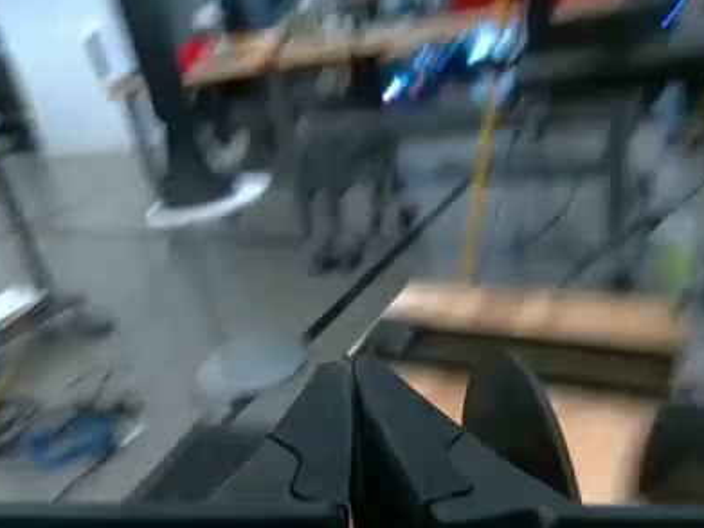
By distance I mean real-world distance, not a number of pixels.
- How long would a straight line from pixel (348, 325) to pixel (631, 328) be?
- about 1.66 m
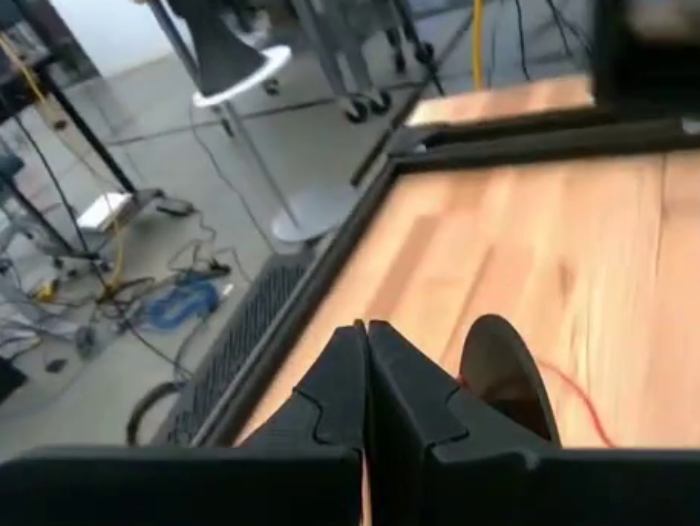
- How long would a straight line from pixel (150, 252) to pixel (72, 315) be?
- about 0.47 m
